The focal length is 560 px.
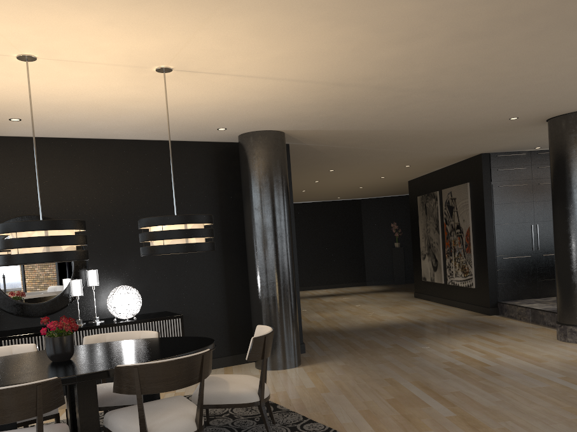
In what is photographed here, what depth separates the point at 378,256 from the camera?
17.5 metres

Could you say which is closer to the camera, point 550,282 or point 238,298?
point 238,298

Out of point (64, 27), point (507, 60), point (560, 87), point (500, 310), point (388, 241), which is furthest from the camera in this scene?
point (388, 241)

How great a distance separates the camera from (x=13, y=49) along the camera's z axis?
3548mm

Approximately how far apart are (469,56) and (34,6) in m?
3.00

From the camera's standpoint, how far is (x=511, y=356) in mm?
6230

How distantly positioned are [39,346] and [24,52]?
2834mm

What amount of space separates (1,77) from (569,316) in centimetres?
644

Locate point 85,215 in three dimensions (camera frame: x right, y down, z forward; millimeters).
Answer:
(-2193, -8, 6069)

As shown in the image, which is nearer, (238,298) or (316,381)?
(316,381)

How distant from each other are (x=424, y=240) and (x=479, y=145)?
3.84 meters

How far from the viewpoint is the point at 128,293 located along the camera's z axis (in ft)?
18.6

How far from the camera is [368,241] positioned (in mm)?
17616

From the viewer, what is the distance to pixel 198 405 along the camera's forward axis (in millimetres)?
3356

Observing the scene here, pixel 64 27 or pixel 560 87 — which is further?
pixel 560 87

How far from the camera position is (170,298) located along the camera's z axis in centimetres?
643

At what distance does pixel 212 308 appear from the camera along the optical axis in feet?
21.9

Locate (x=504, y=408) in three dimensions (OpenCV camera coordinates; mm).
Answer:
(1722, 1532, 4375)

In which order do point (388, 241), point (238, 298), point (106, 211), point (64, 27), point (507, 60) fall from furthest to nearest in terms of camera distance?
point (388, 241)
point (238, 298)
point (106, 211)
point (507, 60)
point (64, 27)

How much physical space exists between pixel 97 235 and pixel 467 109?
4.22 m

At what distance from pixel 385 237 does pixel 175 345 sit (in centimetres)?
1416

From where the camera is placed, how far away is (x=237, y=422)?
4.38 meters

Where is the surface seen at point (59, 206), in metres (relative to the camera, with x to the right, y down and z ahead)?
(-2.42, -0.10, 5.95)
